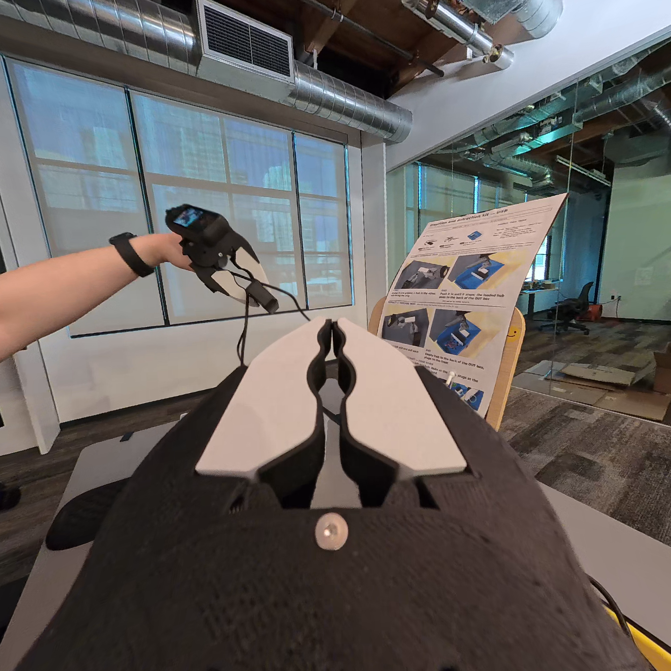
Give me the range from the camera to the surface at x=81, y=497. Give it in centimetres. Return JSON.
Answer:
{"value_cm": 52}
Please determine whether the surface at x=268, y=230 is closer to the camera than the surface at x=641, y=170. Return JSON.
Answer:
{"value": true}
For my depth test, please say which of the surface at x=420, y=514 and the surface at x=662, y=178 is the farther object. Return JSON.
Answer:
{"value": "surface at x=662, y=178"}
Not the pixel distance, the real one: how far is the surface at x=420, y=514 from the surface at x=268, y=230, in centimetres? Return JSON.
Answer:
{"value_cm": 346}
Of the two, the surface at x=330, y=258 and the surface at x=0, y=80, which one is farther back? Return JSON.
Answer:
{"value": "surface at x=330, y=258"}
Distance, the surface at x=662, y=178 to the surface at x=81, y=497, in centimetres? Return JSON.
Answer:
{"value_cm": 777}
